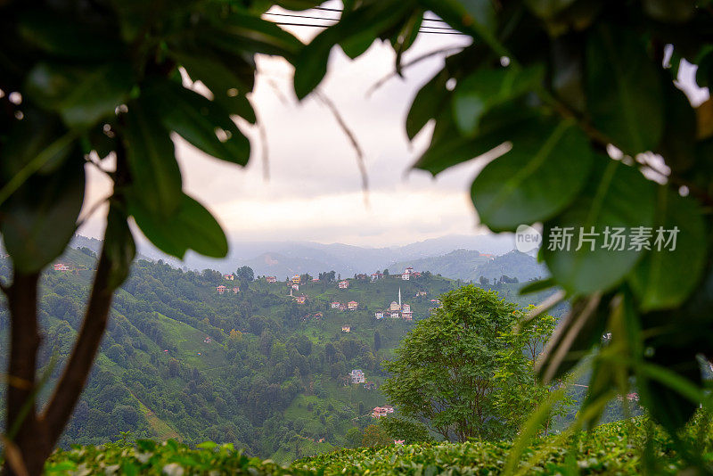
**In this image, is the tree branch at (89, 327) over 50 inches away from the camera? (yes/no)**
Yes.

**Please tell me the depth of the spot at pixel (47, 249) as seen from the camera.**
207.4 centimetres.

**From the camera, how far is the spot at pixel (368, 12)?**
203.8 centimetres.

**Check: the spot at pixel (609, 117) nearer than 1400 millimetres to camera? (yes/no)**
No.

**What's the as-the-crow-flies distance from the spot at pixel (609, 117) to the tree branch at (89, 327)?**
229.7 centimetres.

